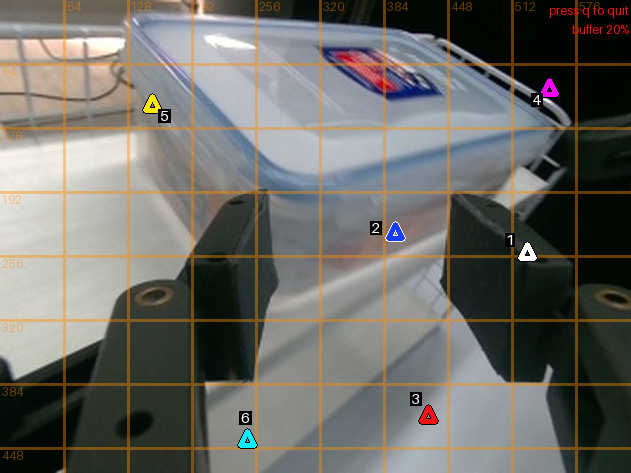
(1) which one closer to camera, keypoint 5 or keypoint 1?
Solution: Keypoint 1.
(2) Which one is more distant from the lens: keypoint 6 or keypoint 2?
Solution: Keypoint 6.
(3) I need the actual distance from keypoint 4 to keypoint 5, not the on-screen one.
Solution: Approx. 107.4 centimetres.
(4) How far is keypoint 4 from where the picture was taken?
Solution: Approx. 99.2 centimetres.
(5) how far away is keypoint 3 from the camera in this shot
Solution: Approx. 38.7 centimetres.
